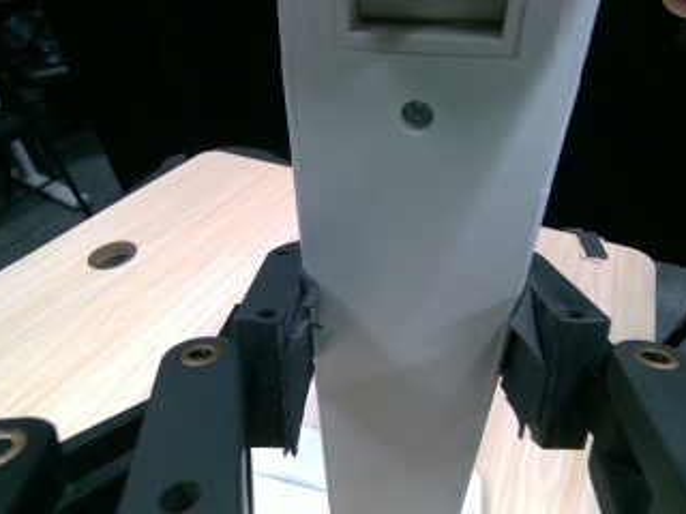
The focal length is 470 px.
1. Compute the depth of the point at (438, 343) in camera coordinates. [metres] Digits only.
0.091
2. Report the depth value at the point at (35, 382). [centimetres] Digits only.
37.3
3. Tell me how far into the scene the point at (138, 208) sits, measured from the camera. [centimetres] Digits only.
57.2
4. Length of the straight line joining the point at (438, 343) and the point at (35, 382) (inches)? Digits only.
15.4
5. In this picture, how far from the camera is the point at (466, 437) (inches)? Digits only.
4.4
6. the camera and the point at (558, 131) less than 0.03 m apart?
no
